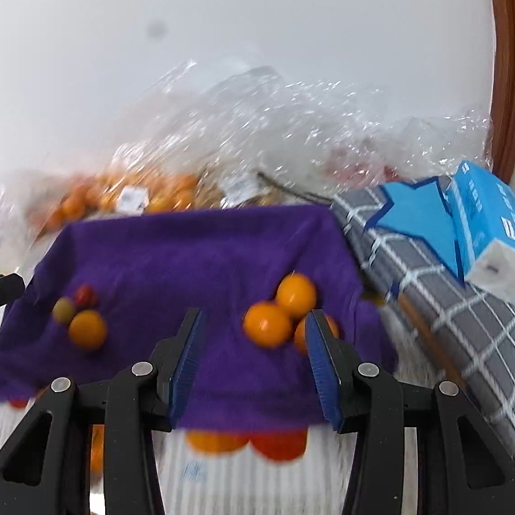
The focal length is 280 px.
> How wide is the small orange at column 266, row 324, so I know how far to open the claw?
0.037 m
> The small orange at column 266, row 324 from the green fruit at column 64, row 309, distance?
0.196 m
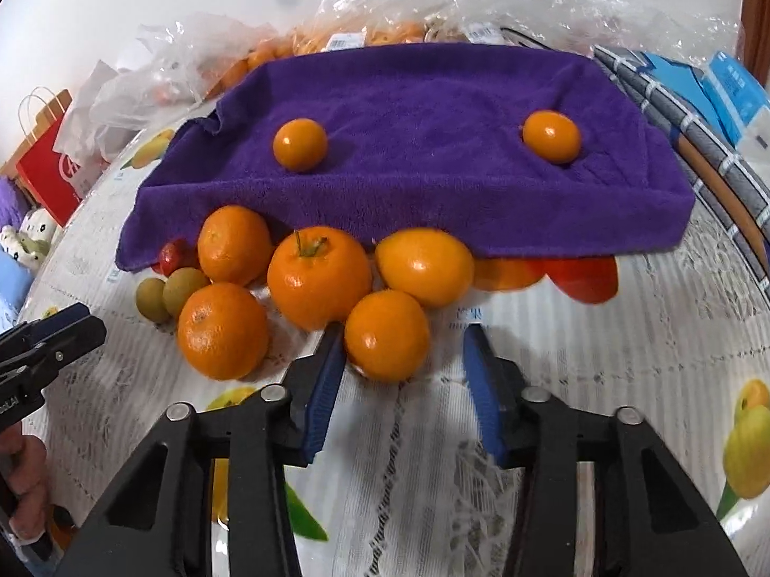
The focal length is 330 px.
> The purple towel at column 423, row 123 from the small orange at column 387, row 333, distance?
0.167 m
